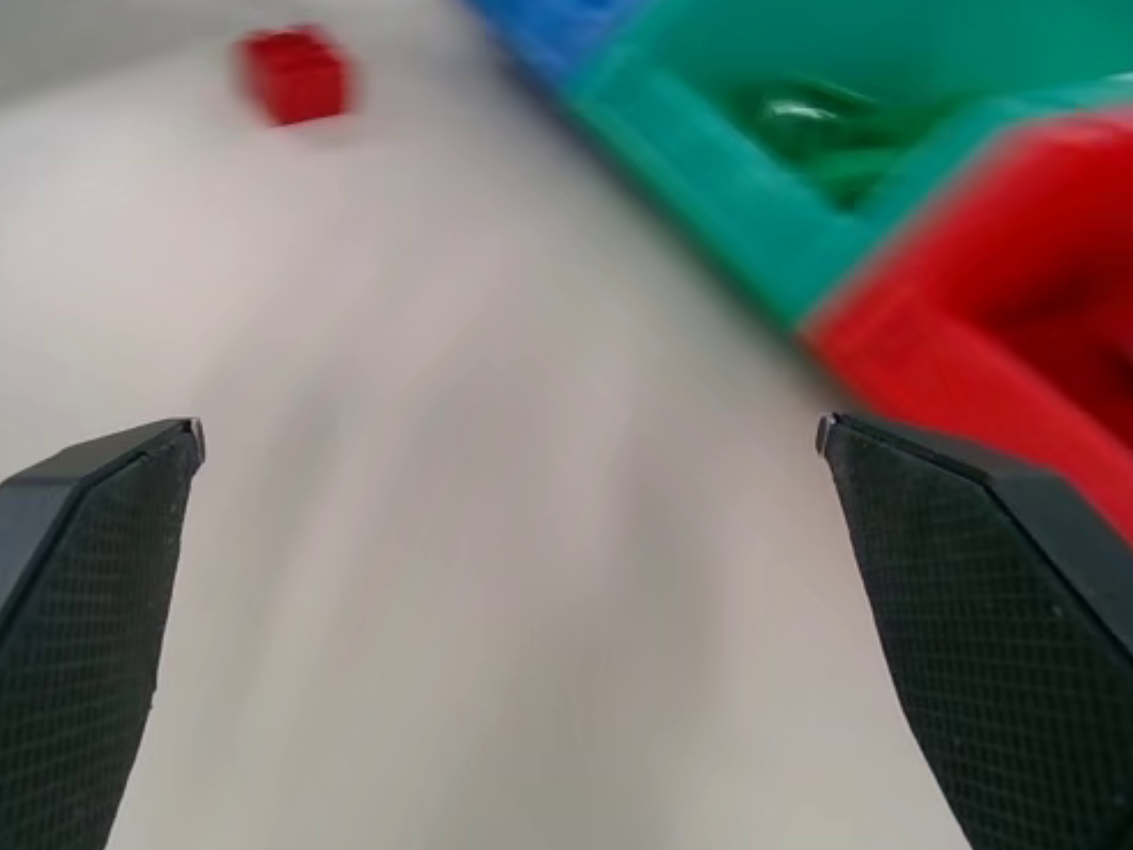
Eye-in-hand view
Could you tell me the width of the red block at pixel (293, 70)? Tell me briefly.
Answer: Probably around 3.6 centimetres.
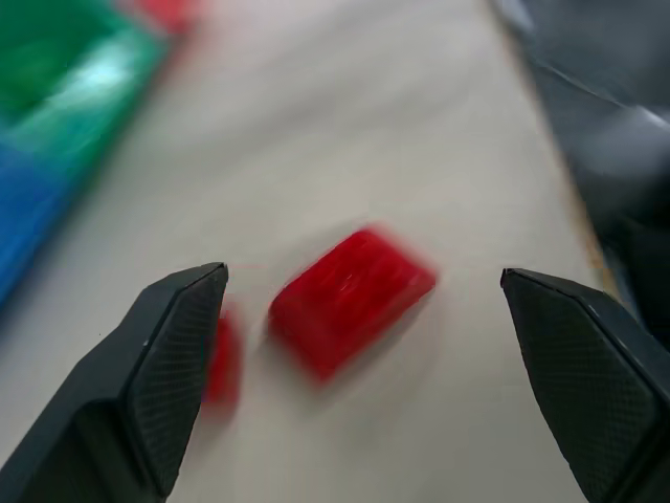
Could you tell me the width of the red studded plastic brick at pixel (340, 304)? Tell me briefly.
Answer: Probably around 3.6 centimetres.
